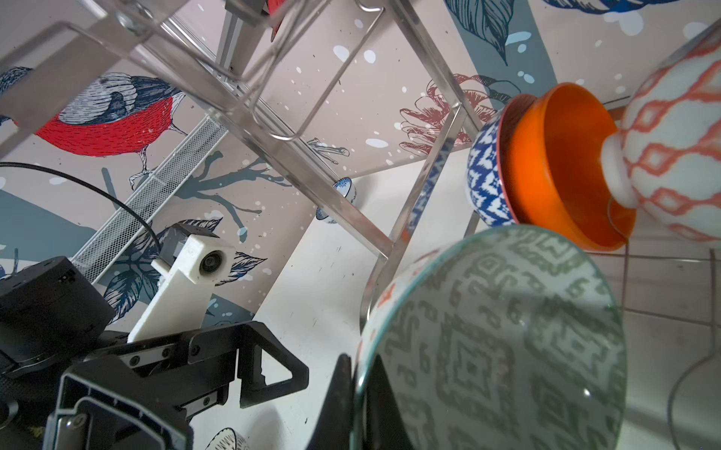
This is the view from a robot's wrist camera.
how far is point <482, 172> from the grey-green geometric bowl near <496, 342> in real life
A: 0.107 metres
B: 0.190 metres
C: 0.061 metres
=> A
how far is point <399, 250> from point <586, 23> in real life
A: 0.342 metres
B: 0.530 metres
=> A
how far is point <505, 19> from point <525, 422> in real life
A: 0.405 metres
B: 0.211 metres
=> A
how far is point <147, 174> from point <230, 248> in real life
A: 0.574 metres
B: 0.333 metres
=> A
